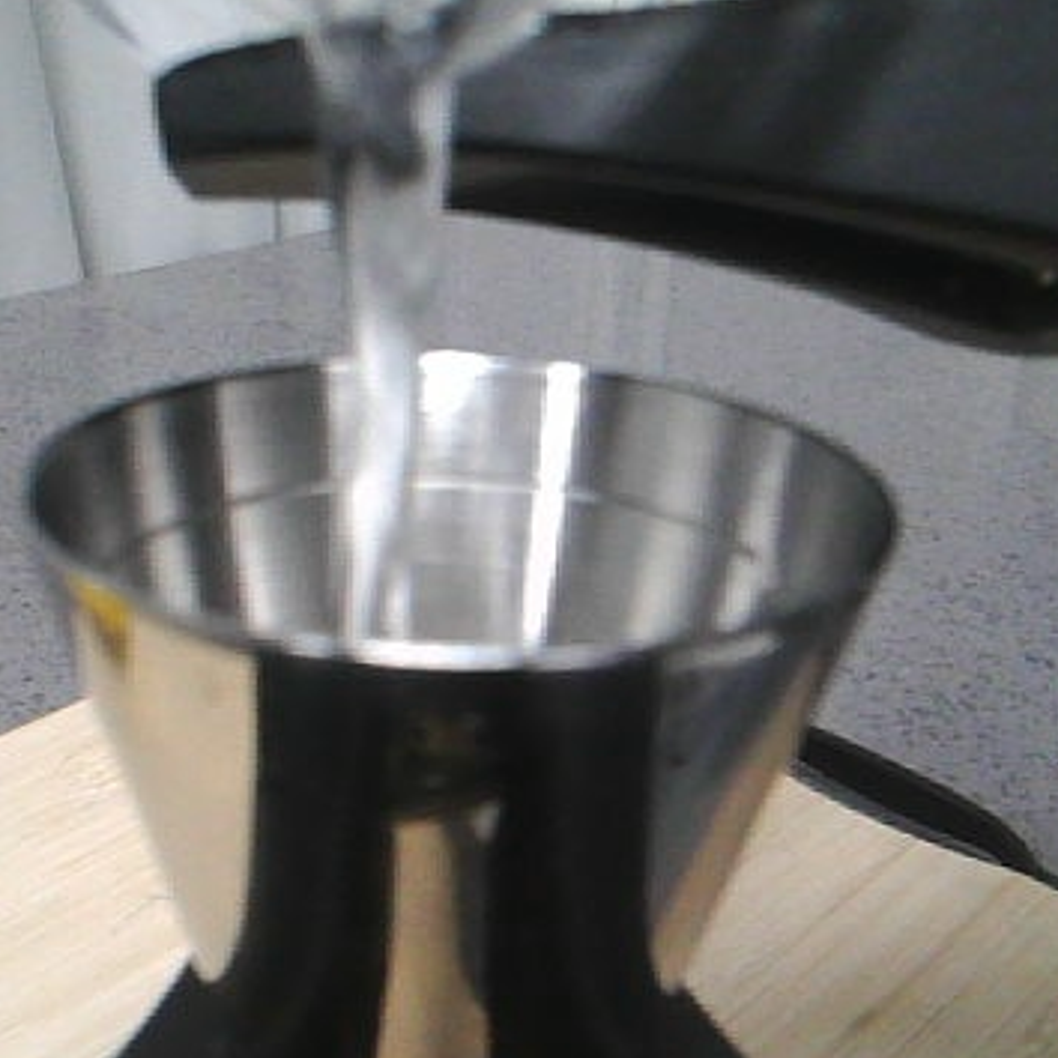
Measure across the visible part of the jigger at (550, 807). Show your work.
Physical size ≈ 3.5 cm
Endpoints: (188, 933), (804, 720)
Apparent size = √((804 - 188)² + (933 - 720)²) = 652 px
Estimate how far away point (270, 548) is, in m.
0.103
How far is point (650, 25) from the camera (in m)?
0.087
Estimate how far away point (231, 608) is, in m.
0.100
